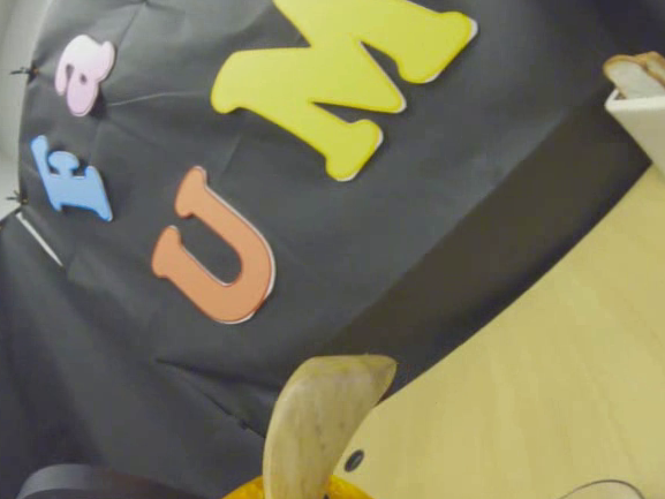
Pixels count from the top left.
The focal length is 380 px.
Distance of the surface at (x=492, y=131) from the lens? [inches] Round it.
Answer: About 19 in.
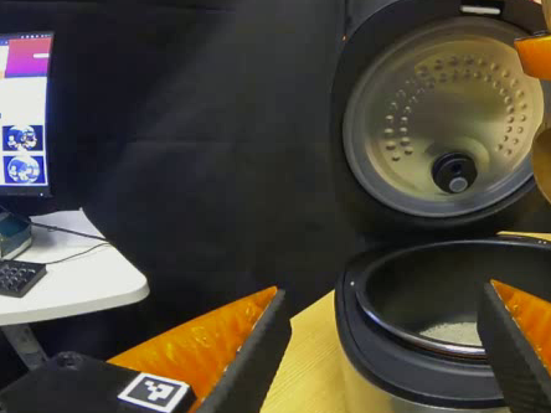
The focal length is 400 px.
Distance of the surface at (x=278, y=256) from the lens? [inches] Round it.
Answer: About 41 in.
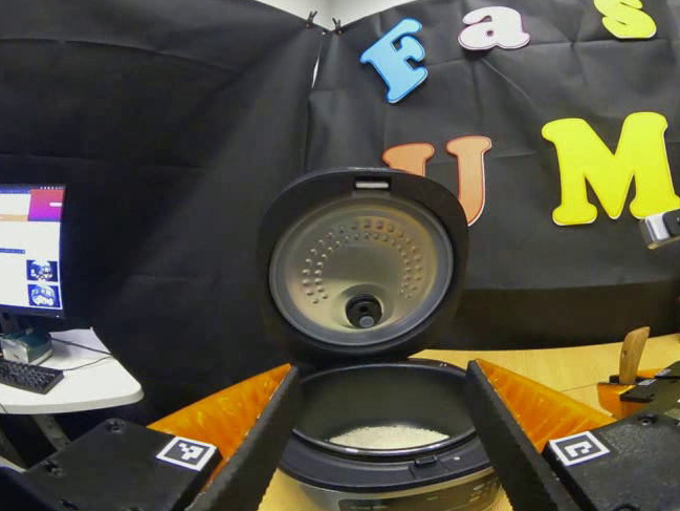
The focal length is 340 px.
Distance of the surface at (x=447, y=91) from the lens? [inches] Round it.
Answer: About 31 in.
